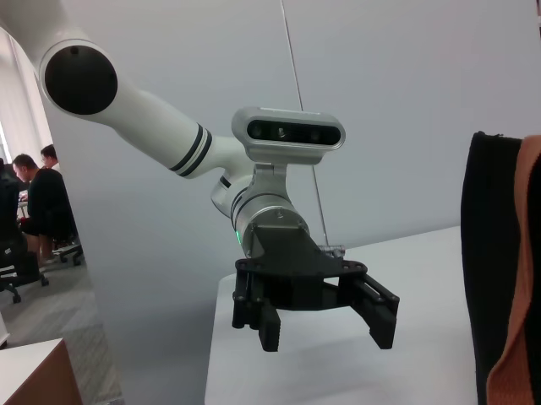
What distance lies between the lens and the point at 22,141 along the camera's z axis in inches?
171.45

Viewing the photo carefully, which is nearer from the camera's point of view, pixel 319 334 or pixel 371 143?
pixel 319 334

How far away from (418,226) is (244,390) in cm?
49.4

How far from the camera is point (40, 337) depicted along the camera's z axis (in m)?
2.70

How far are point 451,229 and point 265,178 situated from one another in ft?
1.55

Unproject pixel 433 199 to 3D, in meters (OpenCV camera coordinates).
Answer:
(0.264, -0.007, 0.867)

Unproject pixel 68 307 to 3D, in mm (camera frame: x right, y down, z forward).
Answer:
(-1252, 628, 3114)

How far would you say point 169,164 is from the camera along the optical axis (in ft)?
1.85

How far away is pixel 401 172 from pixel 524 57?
268mm

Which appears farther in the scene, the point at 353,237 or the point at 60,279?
the point at 60,279

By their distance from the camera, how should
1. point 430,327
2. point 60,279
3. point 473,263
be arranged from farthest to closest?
point 60,279 → point 430,327 → point 473,263

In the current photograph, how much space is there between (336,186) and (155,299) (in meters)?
0.36

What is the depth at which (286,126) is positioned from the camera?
1.516 feet

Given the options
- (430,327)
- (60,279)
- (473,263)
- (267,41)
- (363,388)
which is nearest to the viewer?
(473,263)

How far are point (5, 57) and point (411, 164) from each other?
170.51 inches

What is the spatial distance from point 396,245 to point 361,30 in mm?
346

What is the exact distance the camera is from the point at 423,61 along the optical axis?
82.1 cm

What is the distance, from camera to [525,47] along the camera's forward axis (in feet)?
2.73

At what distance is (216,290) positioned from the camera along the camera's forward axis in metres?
0.87

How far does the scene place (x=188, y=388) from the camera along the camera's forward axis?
0.89 m

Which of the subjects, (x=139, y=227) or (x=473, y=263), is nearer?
(x=473, y=263)

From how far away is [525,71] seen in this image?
83.9cm

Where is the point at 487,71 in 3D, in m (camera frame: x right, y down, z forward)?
(0.340, -0.214, 0.835)
